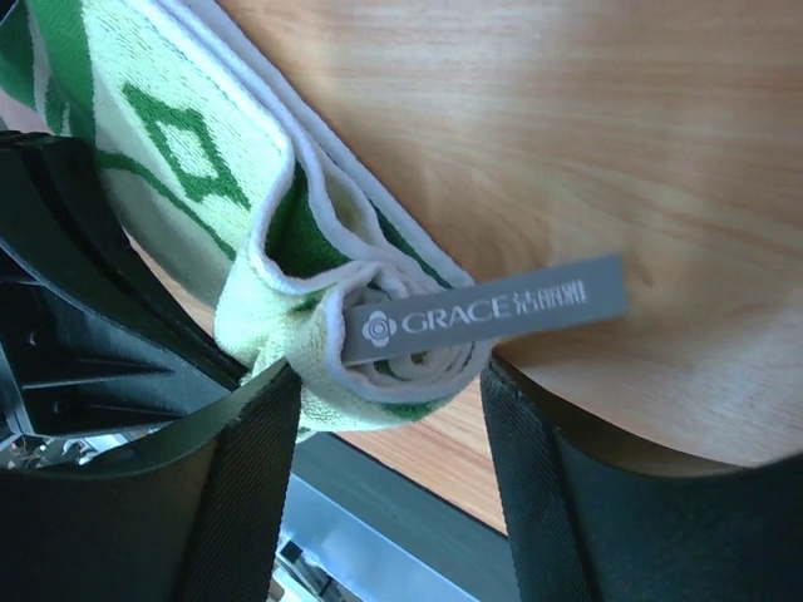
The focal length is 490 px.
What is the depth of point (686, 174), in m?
0.080
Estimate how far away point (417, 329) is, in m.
0.104
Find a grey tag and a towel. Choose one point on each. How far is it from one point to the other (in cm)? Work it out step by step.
Grey tag: at (567, 295), depth ≈ 9.7 cm
Towel: at (230, 181), depth ≈ 14.0 cm
Difference across the image ≈ 8.9 cm
Depth difference = 14.0 − 9.7 = 4.3 cm
Distance = √(difference across the image² + depth difference²) = √(8.9² + 4.3²) = 9.9 cm
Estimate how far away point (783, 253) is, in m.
0.079
